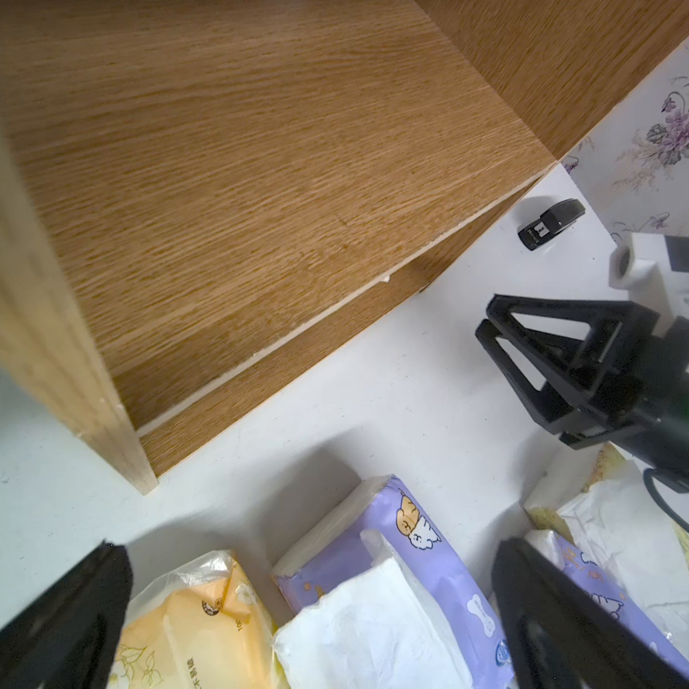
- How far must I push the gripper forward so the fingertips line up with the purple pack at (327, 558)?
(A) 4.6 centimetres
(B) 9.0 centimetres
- (B)
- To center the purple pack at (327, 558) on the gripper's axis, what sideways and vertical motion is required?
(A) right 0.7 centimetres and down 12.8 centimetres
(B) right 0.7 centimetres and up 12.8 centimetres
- (A)
